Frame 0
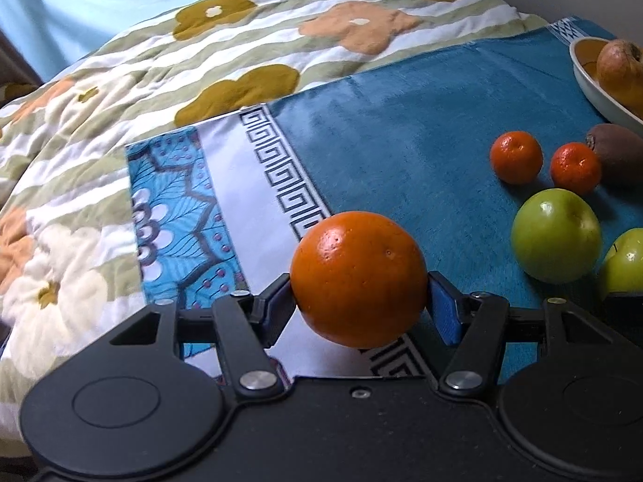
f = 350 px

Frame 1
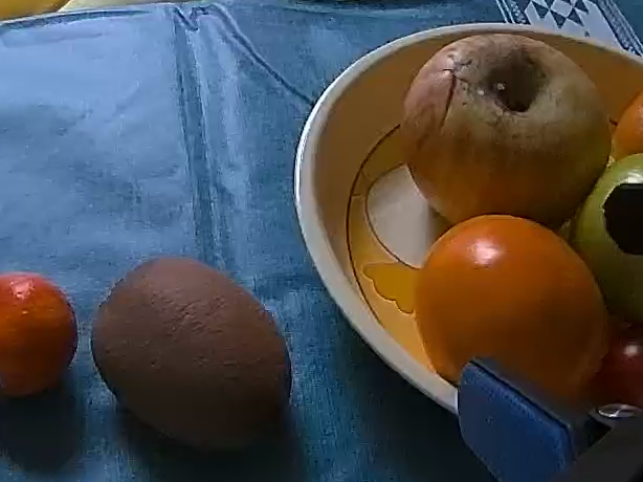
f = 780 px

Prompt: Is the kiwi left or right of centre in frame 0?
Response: Right

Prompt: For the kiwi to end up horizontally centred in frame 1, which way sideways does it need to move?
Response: Right

